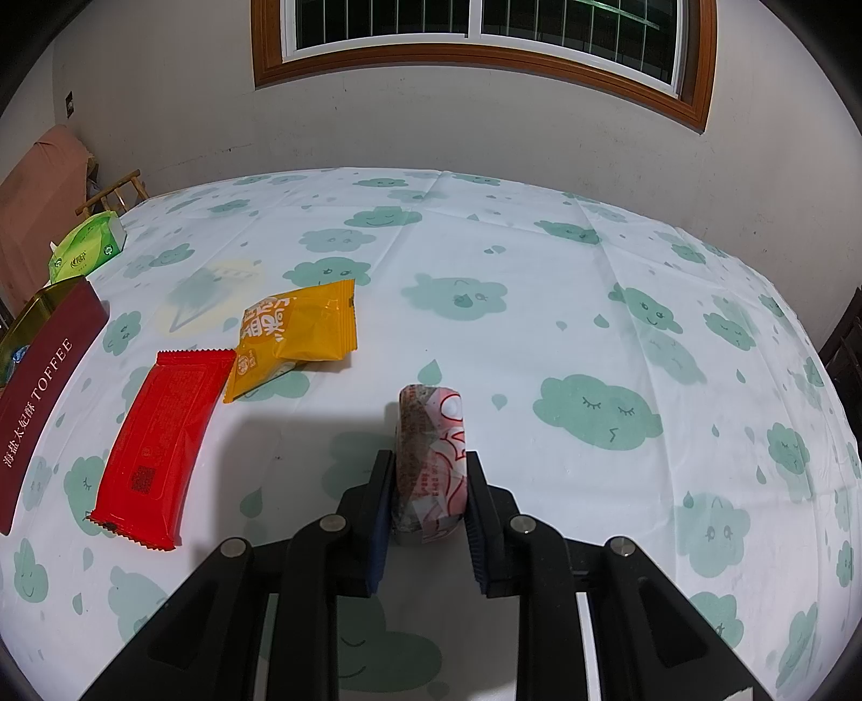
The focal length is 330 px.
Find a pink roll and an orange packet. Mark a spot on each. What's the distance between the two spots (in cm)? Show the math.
Pink roll: at (431, 447), depth: about 10.1 cm
Orange packet: at (302, 335), depth: about 14.6 cm
Gap across the image: about 7.2 cm
Depth gap = 14.6 - 10.1 = 4.5 cm
Straight-line distance = sqrt(gap across the image^2 + depth gap^2) = sqrt(7.2^2 + 4.5^2) = 8.5 cm
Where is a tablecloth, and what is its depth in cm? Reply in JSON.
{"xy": [592, 323], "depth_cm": 19.2}
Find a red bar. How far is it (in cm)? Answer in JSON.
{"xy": [161, 441], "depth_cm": 11.6}
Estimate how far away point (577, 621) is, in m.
0.042
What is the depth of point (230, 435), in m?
0.136
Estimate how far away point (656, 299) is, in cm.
21.7
